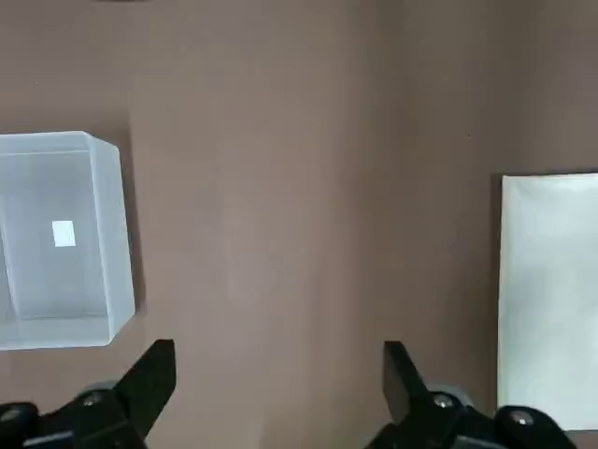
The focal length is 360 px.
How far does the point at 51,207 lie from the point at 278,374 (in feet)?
1.639

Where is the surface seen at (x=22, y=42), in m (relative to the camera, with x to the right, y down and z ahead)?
(-0.457, -0.308, 0.594)

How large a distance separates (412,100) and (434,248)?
0.255m

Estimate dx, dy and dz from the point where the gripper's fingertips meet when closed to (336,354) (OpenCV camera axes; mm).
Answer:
(74, 176, 504)

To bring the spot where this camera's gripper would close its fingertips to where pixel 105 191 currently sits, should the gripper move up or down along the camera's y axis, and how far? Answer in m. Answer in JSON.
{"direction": "up", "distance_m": 0.110}

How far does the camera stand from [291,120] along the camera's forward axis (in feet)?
1.996

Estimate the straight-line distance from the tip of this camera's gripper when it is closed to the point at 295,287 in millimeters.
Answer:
491

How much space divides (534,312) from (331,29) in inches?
23.89

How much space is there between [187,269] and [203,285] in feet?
0.130

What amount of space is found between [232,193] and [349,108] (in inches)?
9.62

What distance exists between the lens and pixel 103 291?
64.4 centimetres

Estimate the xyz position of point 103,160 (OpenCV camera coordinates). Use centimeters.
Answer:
(-30.6, -10.8, 55.9)

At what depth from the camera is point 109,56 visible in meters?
0.596

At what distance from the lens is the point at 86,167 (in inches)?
24.29

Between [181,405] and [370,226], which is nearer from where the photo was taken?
[370,226]

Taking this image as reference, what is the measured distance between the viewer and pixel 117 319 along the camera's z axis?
57.5cm

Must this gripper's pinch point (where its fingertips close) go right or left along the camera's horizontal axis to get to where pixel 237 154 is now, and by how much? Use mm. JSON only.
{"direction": "left", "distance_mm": 98}

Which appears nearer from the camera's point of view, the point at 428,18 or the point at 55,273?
the point at 428,18

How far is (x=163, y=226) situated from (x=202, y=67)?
0.276m

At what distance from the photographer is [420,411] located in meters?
0.095

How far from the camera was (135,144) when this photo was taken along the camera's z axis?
2.013 feet

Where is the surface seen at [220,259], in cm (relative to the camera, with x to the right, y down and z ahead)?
(-14.2, 5.2, 63.8)

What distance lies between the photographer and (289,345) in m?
0.658

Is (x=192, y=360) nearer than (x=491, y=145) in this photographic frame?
No

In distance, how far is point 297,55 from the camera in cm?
59.5
